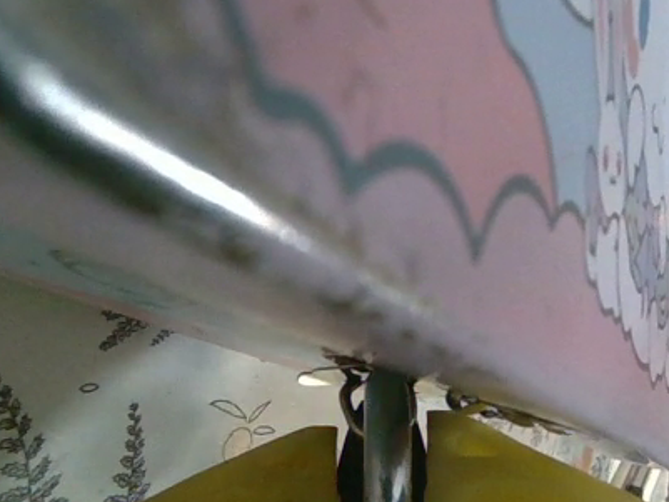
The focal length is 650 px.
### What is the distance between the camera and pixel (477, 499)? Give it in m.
Approximately 0.071 m

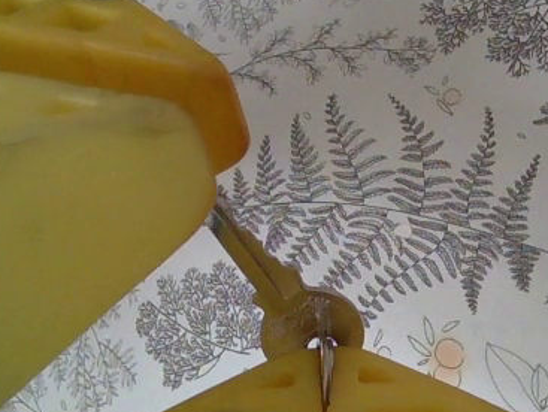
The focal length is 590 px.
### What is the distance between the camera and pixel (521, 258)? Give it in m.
Approximately 0.199 m

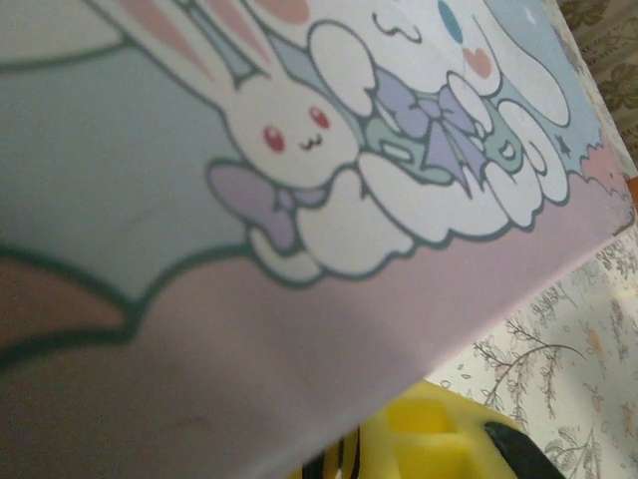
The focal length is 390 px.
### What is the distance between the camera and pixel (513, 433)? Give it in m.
Approximately 0.060 m

